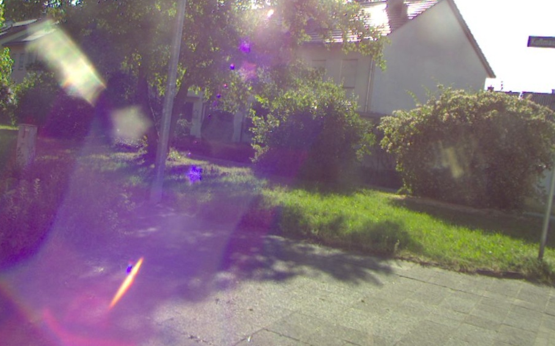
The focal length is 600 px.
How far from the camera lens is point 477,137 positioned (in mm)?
15099

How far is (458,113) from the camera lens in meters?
15.9

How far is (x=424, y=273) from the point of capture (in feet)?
25.2

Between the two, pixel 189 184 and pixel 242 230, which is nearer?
pixel 242 230

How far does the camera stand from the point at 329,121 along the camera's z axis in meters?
18.2

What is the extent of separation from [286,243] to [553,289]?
10.8 ft

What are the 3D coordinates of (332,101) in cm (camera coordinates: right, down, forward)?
(155, -201, 1786)

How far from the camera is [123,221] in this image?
23.3ft

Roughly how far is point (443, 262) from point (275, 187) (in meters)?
6.46

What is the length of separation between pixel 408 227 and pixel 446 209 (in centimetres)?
475

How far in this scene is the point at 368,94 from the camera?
2983 centimetres

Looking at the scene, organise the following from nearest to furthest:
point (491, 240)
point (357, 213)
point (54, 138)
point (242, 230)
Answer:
1. point (242, 230)
2. point (491, 240)
3. point (357, 213)
4. point (54, 138)

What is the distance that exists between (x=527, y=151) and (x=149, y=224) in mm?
10720

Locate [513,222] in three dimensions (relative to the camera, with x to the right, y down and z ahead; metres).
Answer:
(5.07, 1.01, 14.03)

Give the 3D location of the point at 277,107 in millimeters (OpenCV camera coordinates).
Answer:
(-25, -1909, 18222)

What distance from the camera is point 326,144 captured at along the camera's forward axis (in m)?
17.6

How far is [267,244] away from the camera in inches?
320

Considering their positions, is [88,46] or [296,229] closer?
[296,229]

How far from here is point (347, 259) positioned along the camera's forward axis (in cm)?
793

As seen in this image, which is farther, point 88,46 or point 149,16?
point 149,16

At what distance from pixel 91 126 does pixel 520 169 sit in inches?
614

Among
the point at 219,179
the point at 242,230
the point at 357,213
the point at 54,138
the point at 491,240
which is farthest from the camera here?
the point at 54,138

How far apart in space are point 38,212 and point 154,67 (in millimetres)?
8991
